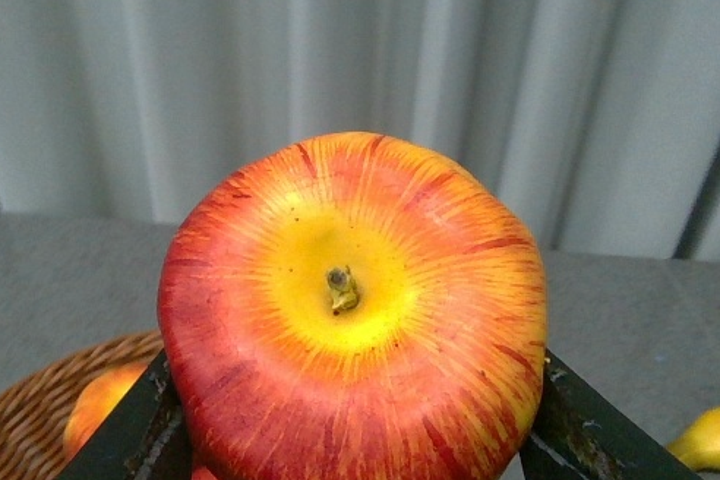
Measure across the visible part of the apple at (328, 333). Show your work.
Real span ≈ 5.5 cm
Edges: (163, 333), (545, 333)
Span in the image = 545 − 163 = 382 px
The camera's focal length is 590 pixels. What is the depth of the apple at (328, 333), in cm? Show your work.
Depth = focal length × real span / span in the image = 590 × 5.5 / 382 = 8.5 cm
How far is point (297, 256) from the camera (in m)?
0.09
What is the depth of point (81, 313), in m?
0.46
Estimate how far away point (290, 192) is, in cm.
9.4
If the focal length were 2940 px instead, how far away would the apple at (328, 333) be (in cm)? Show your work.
Depth = focal length × real span / span in the image = 2940 × 5.5 / 382 = 42.3 cm
